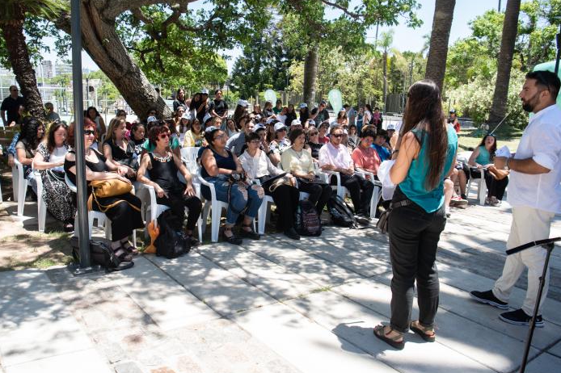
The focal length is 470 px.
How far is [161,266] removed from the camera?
450 cm

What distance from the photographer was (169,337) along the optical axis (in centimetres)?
318

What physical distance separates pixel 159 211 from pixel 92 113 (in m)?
5.05

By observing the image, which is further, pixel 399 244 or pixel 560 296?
pixel 560 296

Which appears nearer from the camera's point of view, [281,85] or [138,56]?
[138,56]

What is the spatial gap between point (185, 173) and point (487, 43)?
36331 mm

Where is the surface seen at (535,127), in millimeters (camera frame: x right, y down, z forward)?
(1795, -412, 3360)

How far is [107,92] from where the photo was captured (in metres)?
43.4

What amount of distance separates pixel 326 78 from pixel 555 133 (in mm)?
41862

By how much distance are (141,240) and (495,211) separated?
229 inches

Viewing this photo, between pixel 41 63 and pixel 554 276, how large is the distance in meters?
17.4

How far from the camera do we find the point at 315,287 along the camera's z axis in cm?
422

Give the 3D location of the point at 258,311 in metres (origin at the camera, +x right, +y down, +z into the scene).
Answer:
(-0.18, 0.98, 3.67)

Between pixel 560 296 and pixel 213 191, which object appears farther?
pixel 213 191

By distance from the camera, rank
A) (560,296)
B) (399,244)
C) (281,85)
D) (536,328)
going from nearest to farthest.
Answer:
(399,244), (536,328), (560,296), (281,85)

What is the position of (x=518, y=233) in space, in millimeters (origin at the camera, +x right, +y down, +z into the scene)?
(1801, 359, 3603)

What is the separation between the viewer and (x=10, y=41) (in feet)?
28.0

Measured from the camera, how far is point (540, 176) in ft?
11.2

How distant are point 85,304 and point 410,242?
2.49 meters

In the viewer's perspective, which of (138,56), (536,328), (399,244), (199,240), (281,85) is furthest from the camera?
(281,85)

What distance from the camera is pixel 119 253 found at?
446 centimetres

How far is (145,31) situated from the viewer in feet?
37.4

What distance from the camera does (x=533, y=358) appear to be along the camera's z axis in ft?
10.4
